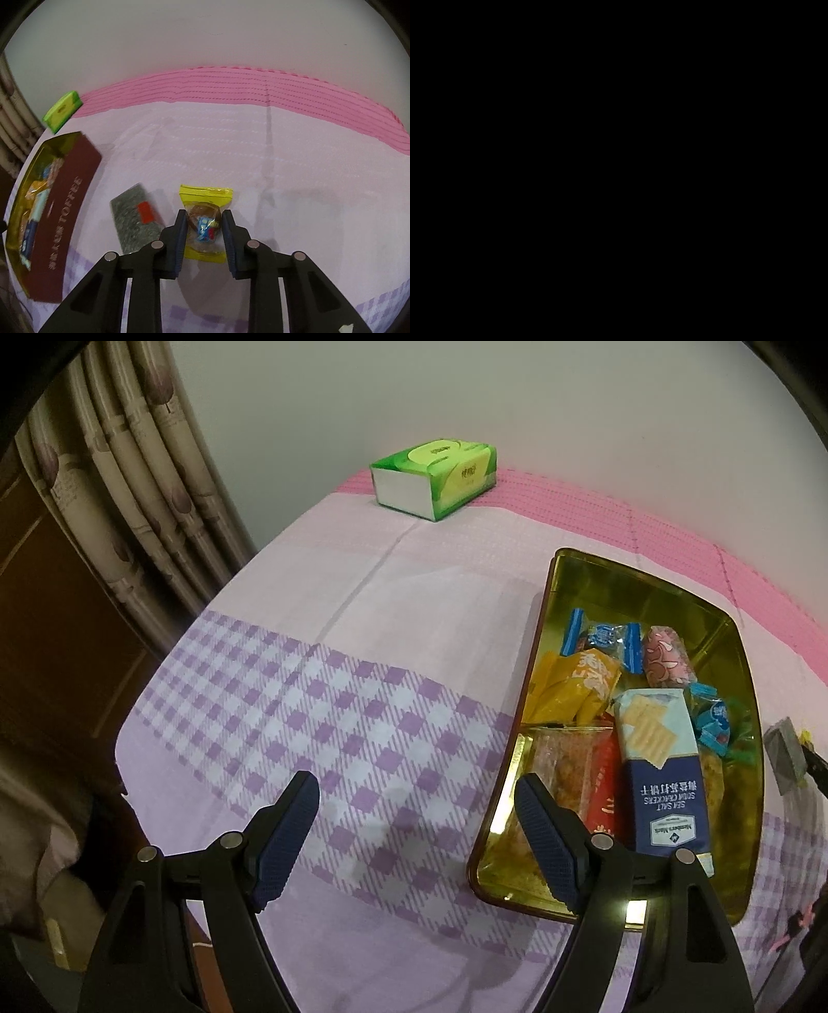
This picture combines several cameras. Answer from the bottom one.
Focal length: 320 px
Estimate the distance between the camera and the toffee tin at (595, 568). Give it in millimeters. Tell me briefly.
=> 202 millimeters.
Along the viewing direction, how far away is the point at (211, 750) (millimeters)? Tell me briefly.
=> The camera is 201 millimeters from the point at (211, 750).
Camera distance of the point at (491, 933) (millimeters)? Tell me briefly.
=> 128 millimeters, roughly.
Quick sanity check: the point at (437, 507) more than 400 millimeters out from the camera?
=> no
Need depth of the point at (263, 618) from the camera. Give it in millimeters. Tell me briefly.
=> It's 263 millimeters away.
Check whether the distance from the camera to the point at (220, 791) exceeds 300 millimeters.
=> no
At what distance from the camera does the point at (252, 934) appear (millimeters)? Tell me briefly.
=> The point at (252, 934) sits about 42 millimeters away.
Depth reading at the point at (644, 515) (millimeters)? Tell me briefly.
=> The depth is 305 millimeters.
